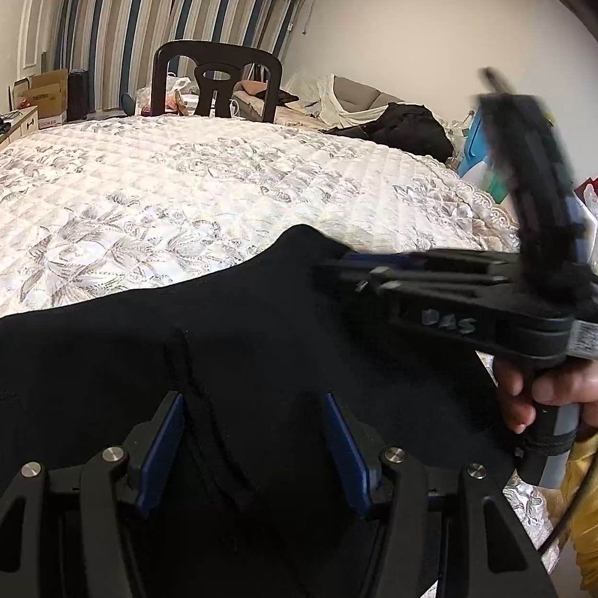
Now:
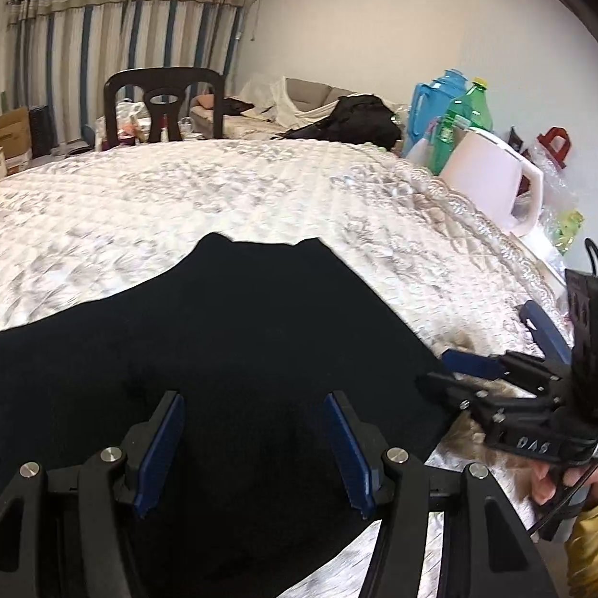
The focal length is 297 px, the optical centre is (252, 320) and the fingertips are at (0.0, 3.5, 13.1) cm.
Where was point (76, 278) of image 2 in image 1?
[118, 255]
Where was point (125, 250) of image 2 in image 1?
[182, 229]
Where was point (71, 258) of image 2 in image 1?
[112, 228]
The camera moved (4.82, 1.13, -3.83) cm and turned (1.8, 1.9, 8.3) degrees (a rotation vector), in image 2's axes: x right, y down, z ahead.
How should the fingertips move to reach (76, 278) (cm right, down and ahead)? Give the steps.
Same point in image 1: (118, 255)
Lens distortion: too large to triangulate
Estimated depth ~ 22.4 cm
Right of the camera ~ -15.2 cm
Down from the camera ~ -3.6 cm
From the fingertips = (right, down, depth) - fingertips = (-15.2, -3.6, 22.4) - (0.0, 3.5, 13.1) = (-15.2, -7.1, 9.3) cm
Between the fingers? no
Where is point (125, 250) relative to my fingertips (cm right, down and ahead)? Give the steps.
Same point in image 1: (182, 229)
Lens distortion: too large to triangulate
Estimated depth ~ 25.7 cm
Right of the camera ~ -11.9 cm
Down from the camera ~ -6.6 cm
From the fingertips = (right, down, depth) - fingertips = (-11.9, -6.6, 25.7) - (0.0, 3.5, 13.1) = (-11.9, -10.1, 12.6) cm
Between the fingers? no
